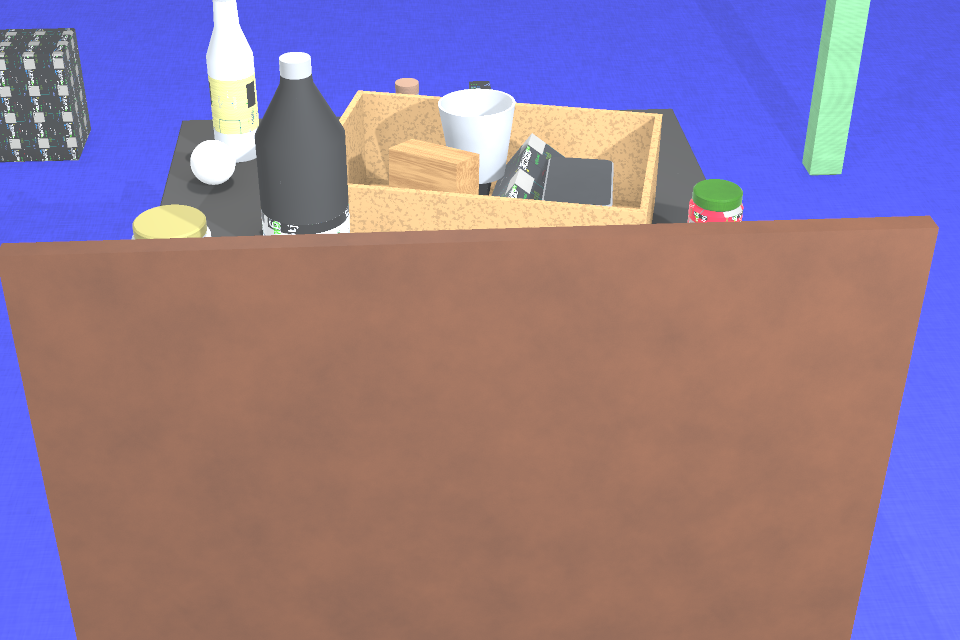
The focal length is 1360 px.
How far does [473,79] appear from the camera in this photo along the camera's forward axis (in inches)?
156.13

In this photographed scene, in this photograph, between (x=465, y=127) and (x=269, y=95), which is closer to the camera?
(x=465, y=127)

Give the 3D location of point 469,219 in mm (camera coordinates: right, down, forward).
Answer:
(-11, -109, 1477)

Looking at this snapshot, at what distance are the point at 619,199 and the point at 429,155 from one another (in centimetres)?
28.1

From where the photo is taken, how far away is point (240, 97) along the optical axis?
1756 millimetres

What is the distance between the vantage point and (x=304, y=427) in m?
1.12

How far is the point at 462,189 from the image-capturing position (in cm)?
155.9

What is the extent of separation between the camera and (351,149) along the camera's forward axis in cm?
167.0

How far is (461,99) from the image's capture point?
1.65m

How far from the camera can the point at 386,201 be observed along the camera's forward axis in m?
1.48

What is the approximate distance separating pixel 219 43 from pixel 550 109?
0.43m

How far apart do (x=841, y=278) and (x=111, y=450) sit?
0.61m

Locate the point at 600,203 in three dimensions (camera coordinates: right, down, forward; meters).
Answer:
(0.132, -0.127, 1.486)

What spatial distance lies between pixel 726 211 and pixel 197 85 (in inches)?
106.05

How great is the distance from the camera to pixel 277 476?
44.98 inches

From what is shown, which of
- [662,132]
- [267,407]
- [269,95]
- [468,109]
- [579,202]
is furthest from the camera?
[269,95]

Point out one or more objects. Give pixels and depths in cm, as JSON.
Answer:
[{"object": "block", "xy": [433, 168], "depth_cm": 155.6}, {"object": "phone", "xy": [579, 181], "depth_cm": 154.9}]

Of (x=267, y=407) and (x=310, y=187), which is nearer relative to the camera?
(x=267, y=407)
